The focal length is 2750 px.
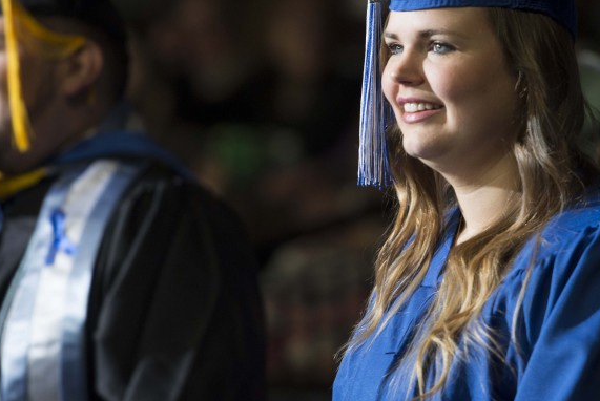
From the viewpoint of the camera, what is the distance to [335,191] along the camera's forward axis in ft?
37.8

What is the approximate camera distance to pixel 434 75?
13.4 ft

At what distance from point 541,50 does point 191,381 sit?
5.69 feet

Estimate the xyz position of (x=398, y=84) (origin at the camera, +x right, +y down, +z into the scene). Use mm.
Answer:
(149, -176, 4163)

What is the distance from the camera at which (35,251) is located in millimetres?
6214

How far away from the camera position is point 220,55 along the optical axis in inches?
502

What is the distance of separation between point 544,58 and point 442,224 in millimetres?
539

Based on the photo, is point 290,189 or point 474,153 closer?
point 474,153

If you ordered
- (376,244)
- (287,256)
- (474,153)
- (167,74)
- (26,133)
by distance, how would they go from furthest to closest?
(167,74), (287,256), (26,133), (376,244), (474,153)

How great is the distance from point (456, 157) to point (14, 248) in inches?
96.0

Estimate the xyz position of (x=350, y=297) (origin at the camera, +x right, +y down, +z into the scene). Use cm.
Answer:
(19, 37, 1041)

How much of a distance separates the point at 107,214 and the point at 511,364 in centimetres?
240

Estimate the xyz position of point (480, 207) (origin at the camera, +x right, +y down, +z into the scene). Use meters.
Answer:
(0.28, 0.01, 4.23)

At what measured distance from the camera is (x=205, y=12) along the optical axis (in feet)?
42.3

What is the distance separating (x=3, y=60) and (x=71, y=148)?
10.6 inches

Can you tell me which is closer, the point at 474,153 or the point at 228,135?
the point at 474,153

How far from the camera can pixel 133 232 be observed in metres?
6.02

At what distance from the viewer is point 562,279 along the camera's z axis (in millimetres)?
3816

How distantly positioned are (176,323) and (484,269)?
184 cm

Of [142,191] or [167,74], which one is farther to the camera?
[167,74]

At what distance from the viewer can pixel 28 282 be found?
20.0 feet

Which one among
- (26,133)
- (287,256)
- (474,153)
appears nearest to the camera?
(474,153)

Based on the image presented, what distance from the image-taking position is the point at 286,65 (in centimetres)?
1234
